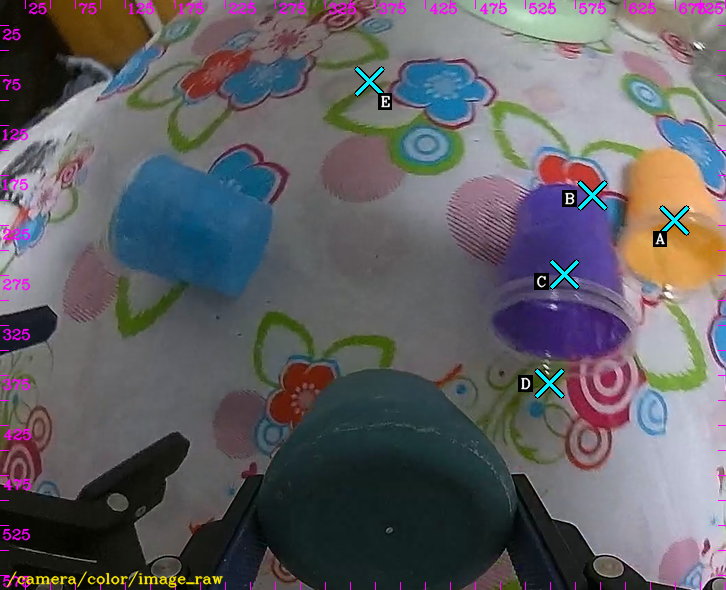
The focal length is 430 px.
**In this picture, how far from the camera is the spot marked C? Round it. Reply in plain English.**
In camera coordinates, the spot marked C has a depth of 0.16 meters.

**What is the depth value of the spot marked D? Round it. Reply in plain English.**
The photo places the spot marked D at a depth of 0.21 meters.

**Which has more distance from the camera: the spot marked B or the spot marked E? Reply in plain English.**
When the spot marked E and the spot marked B are compared by camera distance, the farther is the spot marked E.

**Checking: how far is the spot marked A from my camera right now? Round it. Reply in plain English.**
The photo places the spot marked A at a depth of 0.17 meters.

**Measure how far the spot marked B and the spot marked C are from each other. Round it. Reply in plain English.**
Between the spot marked B and the spot marked C, the distance is 0.07 meters.

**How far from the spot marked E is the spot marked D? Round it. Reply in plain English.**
In the real scene, the spot marked D and the spot marked E are separated by 0.25 meters, point to point.

